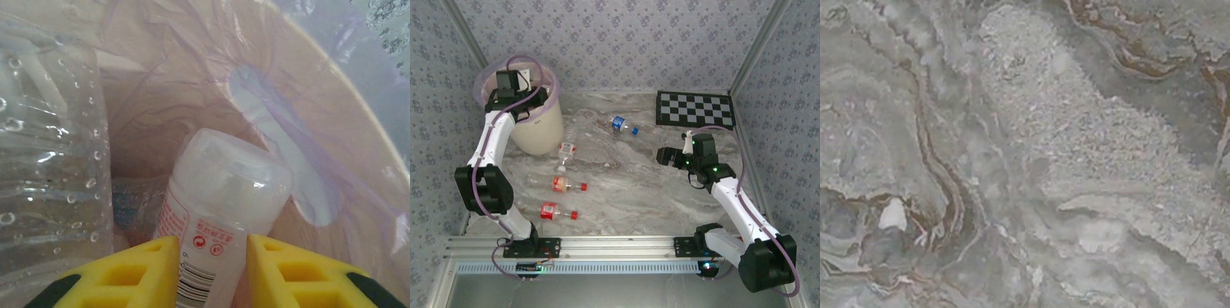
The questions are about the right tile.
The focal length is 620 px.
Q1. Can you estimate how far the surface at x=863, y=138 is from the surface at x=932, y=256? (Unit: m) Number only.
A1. 0.098

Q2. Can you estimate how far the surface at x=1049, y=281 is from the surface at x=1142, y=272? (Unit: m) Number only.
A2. 0.047

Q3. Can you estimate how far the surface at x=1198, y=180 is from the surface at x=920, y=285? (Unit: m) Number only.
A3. 0.159

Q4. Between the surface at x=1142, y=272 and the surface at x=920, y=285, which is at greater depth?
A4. surface at x=920, y=285

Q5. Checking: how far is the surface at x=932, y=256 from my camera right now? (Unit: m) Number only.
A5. 0.332

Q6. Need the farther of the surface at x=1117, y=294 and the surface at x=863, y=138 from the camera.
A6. surface at x=863, y=138

